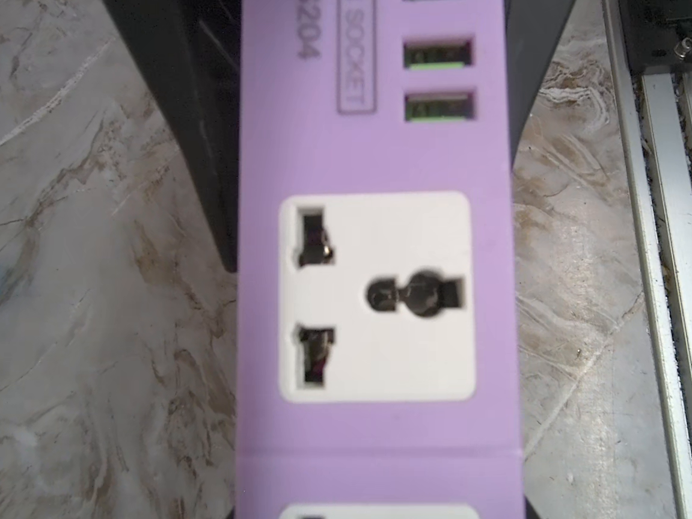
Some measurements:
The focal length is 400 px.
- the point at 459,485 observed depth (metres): 0.062
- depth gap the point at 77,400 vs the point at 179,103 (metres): 0.243
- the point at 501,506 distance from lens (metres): 0.061
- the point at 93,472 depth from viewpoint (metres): 0.313
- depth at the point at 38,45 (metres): 0.447
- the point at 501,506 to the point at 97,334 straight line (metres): 0.360
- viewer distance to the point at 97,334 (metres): 0.344
